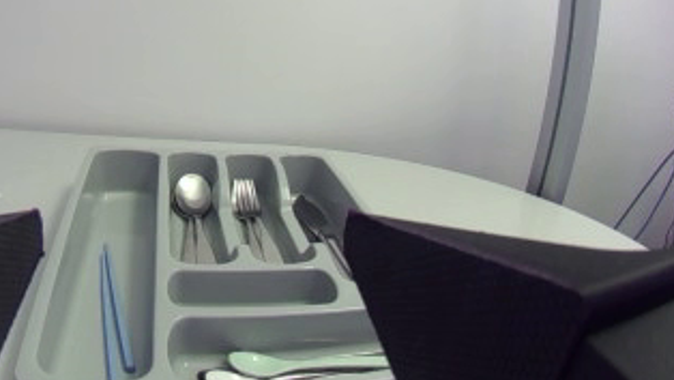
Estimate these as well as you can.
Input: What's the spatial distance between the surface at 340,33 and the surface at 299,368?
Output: 59 cm
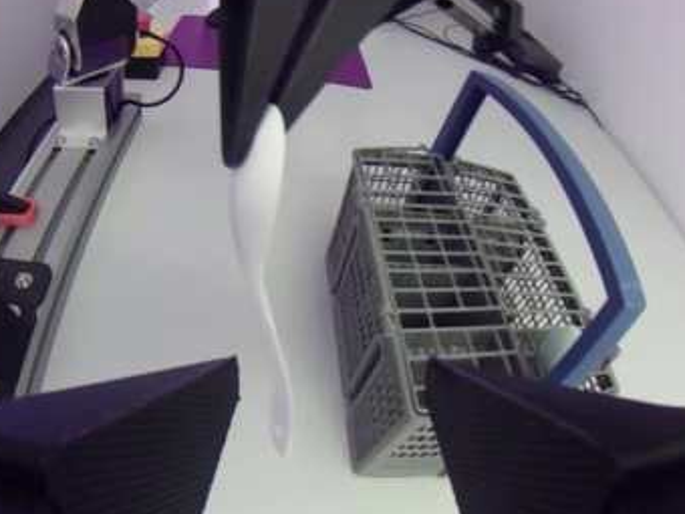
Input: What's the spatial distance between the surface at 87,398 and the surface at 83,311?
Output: 31 cm
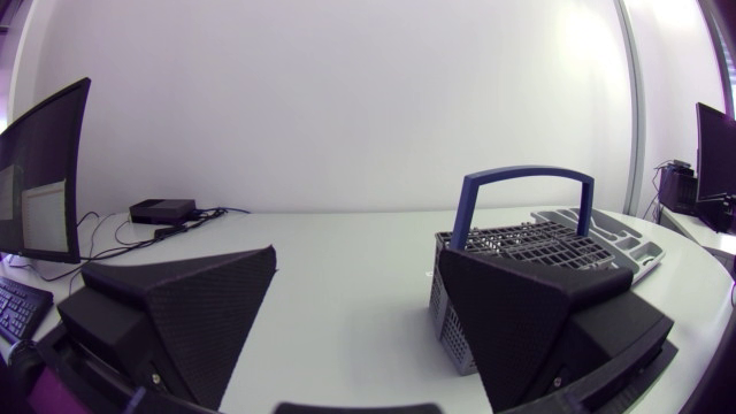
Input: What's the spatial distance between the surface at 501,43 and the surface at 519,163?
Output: 43 cm
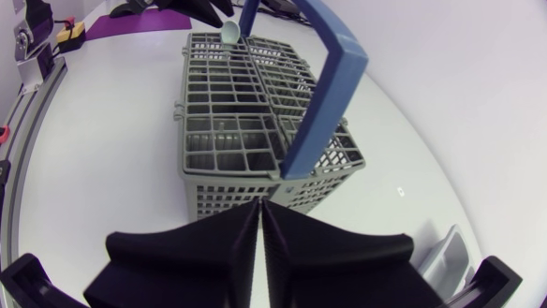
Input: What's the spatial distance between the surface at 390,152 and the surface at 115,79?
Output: 57 cm
